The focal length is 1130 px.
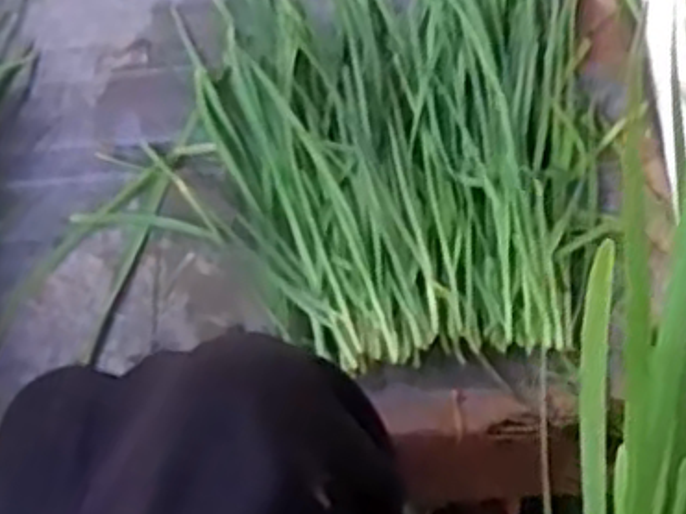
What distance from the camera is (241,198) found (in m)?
0.763

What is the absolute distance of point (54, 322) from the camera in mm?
741

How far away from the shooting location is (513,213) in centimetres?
71.3

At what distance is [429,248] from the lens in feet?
2.303

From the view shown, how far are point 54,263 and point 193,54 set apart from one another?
0.196 meters

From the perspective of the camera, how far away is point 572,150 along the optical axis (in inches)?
28.97

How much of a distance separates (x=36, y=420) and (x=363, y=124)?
0.309m

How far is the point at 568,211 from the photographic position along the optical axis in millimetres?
710

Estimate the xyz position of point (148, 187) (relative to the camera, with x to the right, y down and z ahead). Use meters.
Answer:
(-0.135, -0.049, 0.784)

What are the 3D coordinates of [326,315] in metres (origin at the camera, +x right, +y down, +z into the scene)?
(-0.010, 0.034, 0.681)

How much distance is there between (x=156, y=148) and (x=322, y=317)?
0.679 feet

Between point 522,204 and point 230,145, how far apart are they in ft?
0.704

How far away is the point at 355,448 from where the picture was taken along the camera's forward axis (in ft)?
1.568

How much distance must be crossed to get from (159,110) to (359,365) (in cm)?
28.0

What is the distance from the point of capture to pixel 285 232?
73.6cm

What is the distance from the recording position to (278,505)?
0.431 meters

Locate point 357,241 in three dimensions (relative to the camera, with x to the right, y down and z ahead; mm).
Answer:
(9, -10, 704)
